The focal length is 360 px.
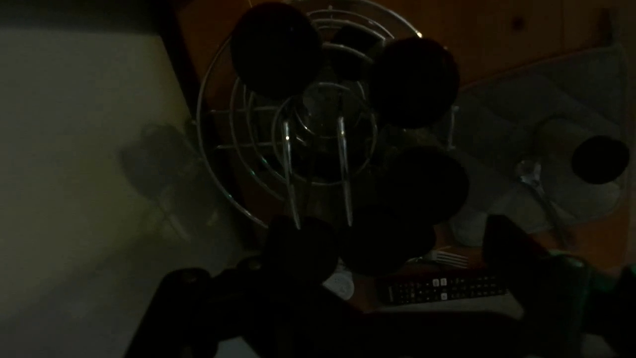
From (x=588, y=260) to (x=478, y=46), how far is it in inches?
12.67

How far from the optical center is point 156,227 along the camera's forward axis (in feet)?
1.085

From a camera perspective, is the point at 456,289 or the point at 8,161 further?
the point at 456,289

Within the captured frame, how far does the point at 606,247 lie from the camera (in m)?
0.472

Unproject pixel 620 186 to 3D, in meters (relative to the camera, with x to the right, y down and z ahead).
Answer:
(0.358, 0.006, 0.437)

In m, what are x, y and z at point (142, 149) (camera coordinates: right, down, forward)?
(-0.164, -0.029, 0.334)

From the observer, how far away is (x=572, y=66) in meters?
0.389

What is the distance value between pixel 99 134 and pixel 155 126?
0.246ft

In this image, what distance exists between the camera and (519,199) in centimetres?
44.4

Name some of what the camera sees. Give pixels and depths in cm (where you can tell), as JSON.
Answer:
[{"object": "remote", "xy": [442, 291], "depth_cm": 47.6}, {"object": "rack", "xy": [287, 159]}, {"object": "grey mat", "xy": [521, 99], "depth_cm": 40.1}, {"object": "white container", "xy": [340, 285]}, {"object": "fork", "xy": [442, 258], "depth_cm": 48.1}]

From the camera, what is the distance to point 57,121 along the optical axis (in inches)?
9.89

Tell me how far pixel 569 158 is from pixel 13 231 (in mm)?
435

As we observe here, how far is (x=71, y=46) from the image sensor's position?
0.277m

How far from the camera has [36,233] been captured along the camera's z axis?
0.220m

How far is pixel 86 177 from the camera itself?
26.6 cm

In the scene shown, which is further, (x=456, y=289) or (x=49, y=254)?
(x=456, y=289)

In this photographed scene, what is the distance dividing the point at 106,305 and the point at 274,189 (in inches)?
9.09

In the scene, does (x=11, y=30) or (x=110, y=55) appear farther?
(x=110, y=55)
